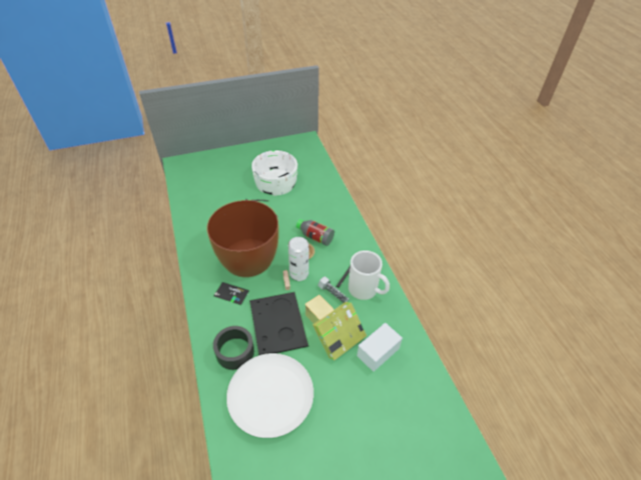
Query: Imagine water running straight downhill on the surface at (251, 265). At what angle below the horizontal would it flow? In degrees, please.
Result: 81
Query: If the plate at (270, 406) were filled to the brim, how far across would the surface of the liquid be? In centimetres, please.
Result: 19.4
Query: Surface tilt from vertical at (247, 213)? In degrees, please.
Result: 5
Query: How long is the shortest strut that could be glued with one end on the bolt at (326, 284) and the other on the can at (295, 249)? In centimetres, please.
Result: 4.4
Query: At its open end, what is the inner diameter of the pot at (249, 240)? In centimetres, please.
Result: 19.0
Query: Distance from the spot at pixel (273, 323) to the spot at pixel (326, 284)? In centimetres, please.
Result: 18.0
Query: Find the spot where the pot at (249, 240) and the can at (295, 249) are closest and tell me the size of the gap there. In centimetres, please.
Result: 4.0
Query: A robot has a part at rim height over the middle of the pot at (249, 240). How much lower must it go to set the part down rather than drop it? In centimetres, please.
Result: 14.1
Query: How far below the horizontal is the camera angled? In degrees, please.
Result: 48
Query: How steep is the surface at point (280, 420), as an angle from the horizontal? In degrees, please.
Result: 0
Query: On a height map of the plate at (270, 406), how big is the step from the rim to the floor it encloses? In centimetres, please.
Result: 2.2
